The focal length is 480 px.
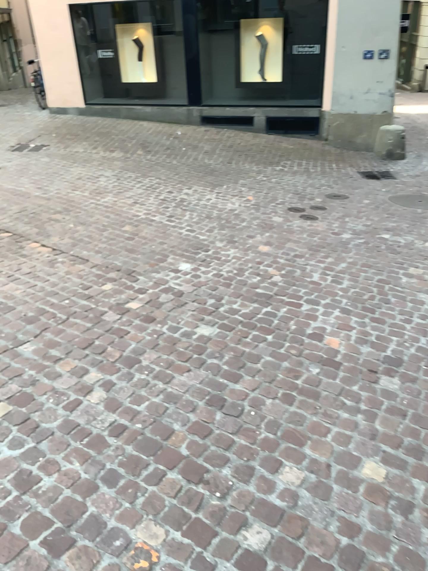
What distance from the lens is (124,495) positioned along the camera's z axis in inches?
69.3

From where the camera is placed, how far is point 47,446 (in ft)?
6.45

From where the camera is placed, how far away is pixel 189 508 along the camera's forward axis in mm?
1718

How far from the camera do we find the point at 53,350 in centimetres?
262

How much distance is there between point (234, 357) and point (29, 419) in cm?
109

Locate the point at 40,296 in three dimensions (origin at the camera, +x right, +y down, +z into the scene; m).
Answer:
(-1.17, 0.12, 3.22)

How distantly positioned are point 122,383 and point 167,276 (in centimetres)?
134

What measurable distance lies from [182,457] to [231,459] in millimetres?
200

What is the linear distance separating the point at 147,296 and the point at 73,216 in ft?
6.26

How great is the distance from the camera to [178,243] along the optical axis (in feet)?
14.0

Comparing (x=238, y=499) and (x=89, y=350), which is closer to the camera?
(x=238, y=499)

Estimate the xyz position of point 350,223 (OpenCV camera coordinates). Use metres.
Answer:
(1.39, -0.57, 4.84)

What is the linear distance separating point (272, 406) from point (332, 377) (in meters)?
0.42

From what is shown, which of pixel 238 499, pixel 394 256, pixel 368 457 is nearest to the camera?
pixel 238 499

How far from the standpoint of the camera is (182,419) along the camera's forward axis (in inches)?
84.8

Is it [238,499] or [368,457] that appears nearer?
[238,499]

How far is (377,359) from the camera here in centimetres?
265

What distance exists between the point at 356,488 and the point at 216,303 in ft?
5.32

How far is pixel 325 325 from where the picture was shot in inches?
117

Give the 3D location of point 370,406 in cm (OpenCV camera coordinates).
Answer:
(75, 60, 228)

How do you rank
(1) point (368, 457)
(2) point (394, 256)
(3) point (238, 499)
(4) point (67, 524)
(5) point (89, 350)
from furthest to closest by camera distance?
1. (2) point (394, 256)
2. (5) point (89, 350)
3. (1) point (368, 457)
4. (3) point (238, 499)
5. (4) point (67, 524)

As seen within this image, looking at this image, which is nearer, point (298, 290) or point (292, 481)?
point (292, 481)

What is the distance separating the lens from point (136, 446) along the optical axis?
6.53 ft
